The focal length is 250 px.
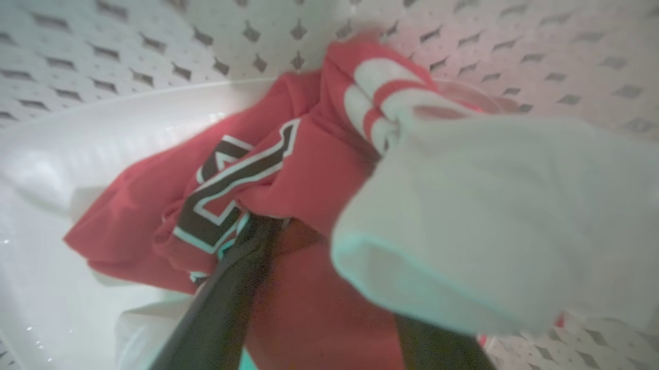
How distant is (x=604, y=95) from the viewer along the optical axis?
0.14 metres

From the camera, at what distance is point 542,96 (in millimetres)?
134

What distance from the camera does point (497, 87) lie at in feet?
0.43

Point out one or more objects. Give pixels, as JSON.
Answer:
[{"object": "basket", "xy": [129, 51]}, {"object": "white garment", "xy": [489, 216]}, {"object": "clothes", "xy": [309, 169]}]

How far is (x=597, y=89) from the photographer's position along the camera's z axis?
0.441ft
